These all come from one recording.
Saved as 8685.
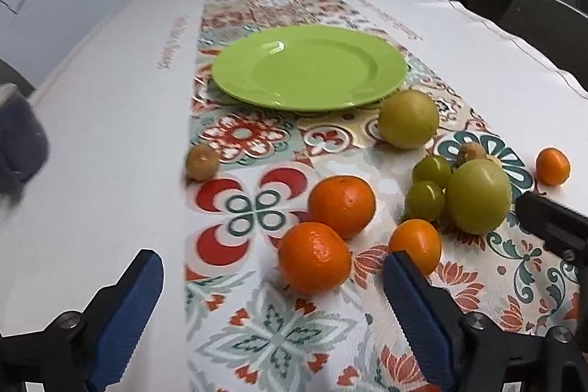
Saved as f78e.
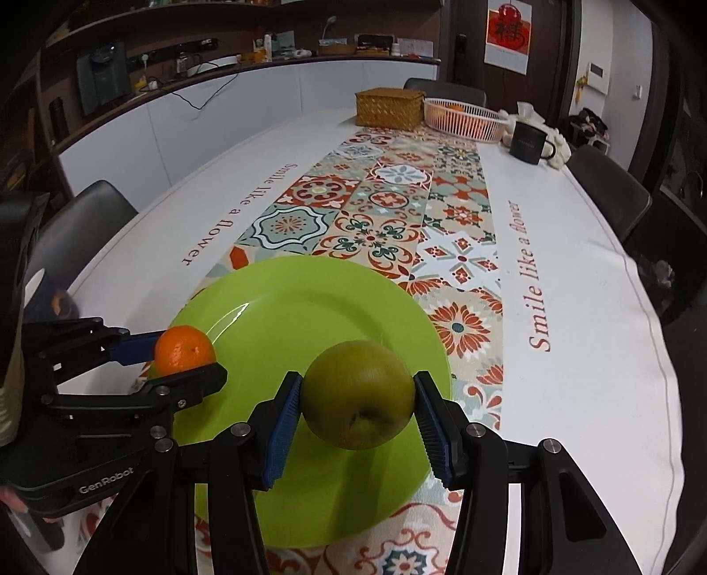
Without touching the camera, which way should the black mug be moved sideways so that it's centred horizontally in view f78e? left
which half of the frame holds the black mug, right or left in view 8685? left
